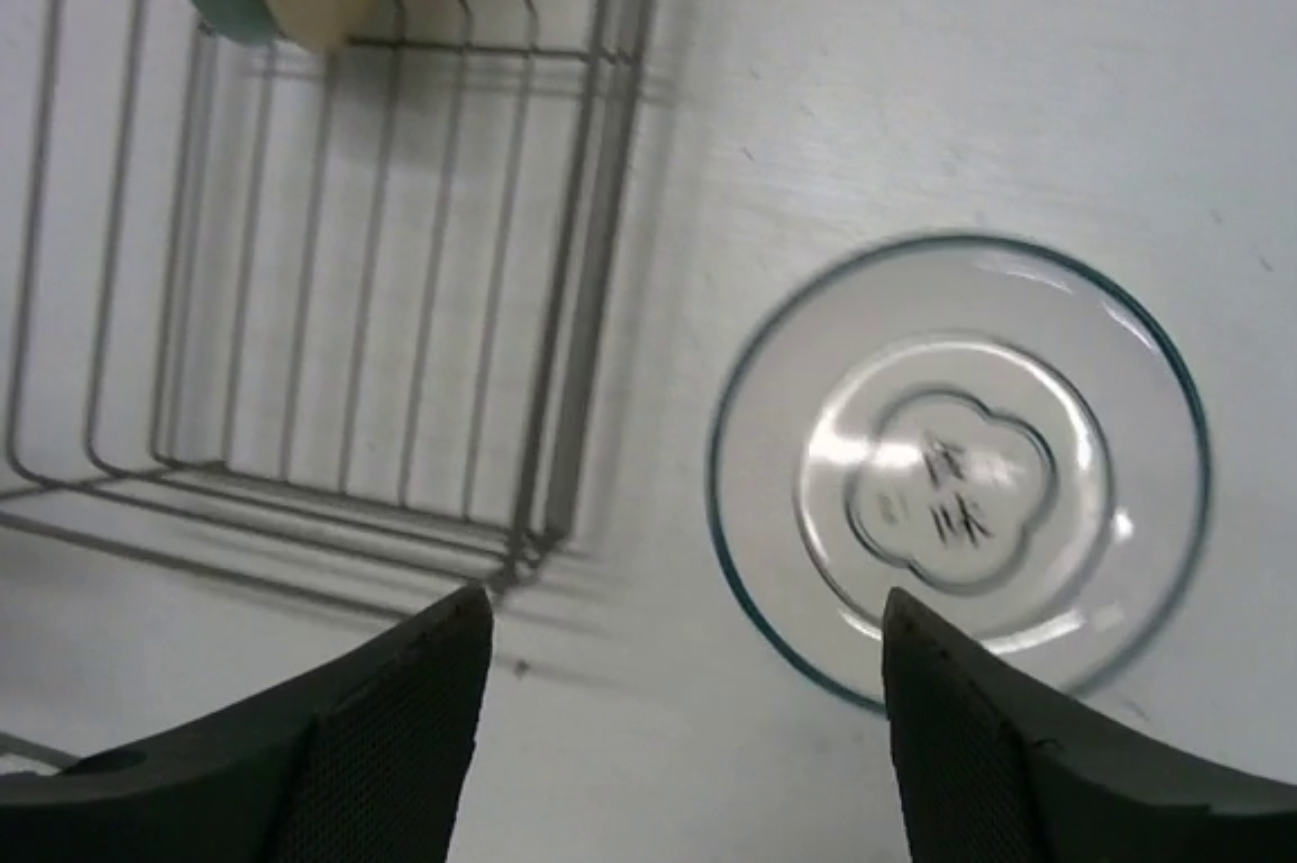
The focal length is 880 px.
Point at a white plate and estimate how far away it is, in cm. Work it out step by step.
Position in the image: (960, 423)
Opposite edges: (709, 484), (1207, 451)
Span in pixels = sqrt((1207 - 709)^2 + (484 - 451)^2) = 499 px
Physical span: about 18.1 cm
Depth = focal length * physical span / span in pixels = 880 * 18.1 / 499 = 31.9 cm
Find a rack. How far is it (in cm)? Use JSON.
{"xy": [306, 322], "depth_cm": 40.3}
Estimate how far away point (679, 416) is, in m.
0.363
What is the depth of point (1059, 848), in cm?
7.2
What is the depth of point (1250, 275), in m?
0.312
